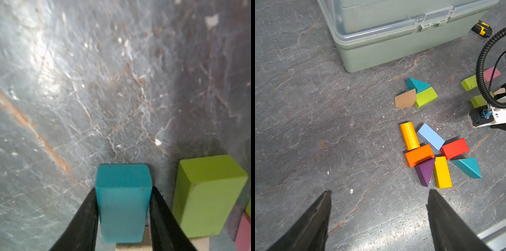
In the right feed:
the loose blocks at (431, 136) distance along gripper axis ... 210 mm.
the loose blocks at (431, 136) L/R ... Right.
